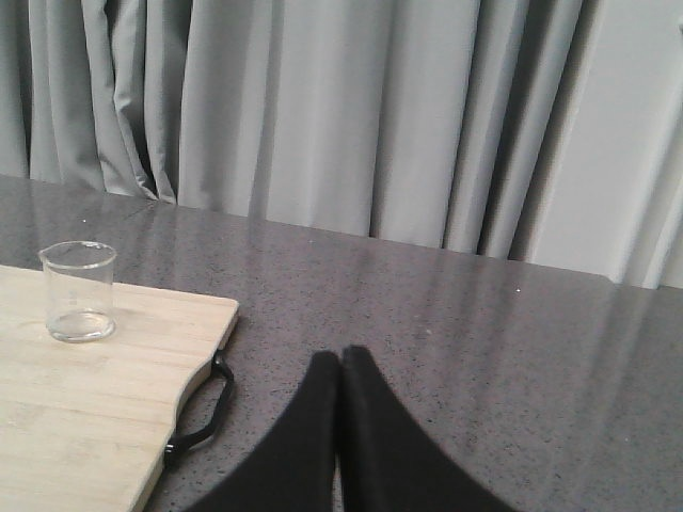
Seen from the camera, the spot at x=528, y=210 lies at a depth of 0.775 m.
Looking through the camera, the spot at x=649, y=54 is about 0.672 m away.
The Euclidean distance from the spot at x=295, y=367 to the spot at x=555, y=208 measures 0.493 m.
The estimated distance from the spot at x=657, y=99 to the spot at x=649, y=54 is 0.058 m.
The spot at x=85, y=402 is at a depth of 0.323 m.
